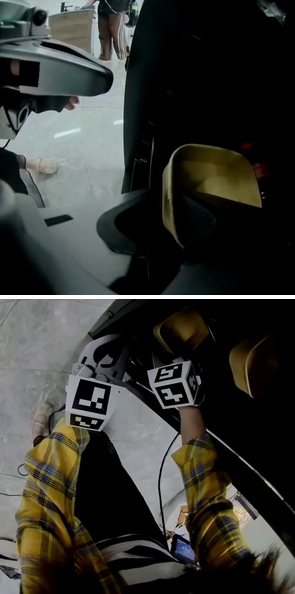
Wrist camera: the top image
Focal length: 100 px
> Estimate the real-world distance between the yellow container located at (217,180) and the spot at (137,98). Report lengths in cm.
The distance is about 17.5 centimeters.
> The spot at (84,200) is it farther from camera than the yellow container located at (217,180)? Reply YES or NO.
YES.
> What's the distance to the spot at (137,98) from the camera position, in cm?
Estimated at 13.6 centimeters.
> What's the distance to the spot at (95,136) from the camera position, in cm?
I'd say 64.3 centimeters.
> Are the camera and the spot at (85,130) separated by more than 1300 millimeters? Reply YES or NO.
NO.
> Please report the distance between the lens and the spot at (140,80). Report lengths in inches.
Looks like 4.4 inches.
